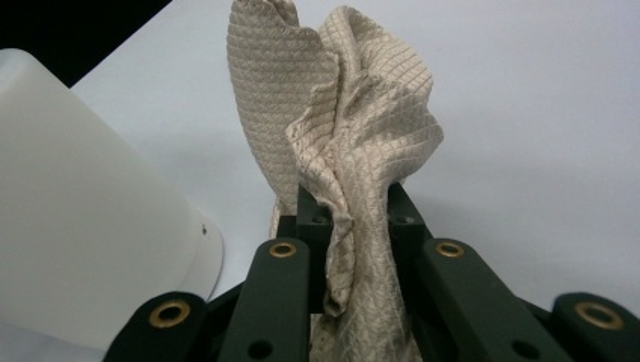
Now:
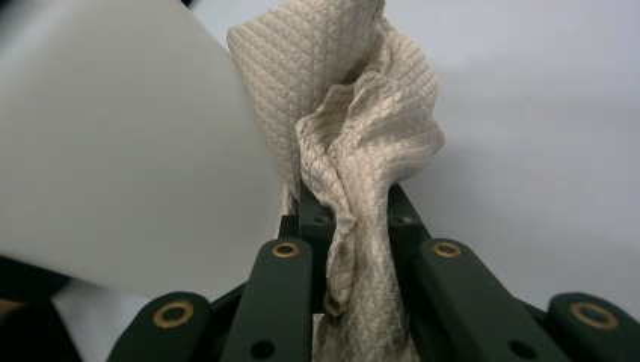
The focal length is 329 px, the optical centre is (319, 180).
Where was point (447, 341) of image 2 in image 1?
on the gripper
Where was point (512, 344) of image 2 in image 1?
on the gripper
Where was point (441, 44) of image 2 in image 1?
hidden
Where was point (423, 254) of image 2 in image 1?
on the gripper
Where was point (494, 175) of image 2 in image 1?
hidden
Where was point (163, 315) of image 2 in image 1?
on the gripper
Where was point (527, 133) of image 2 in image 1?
hidden
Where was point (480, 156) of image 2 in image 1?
hidden
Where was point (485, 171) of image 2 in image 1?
hidden
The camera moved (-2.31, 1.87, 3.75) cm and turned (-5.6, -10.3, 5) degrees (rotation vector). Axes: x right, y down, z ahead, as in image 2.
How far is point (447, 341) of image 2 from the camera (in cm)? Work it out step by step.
Match in image 1: it moves with the camera, so can't triangulate
Estimated depth ≈ 6.2 cm
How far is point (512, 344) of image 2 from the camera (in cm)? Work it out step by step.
Match in image 1: it moves with the camera, so can't triangulate
Estimated depth ≈ 4.8 cm
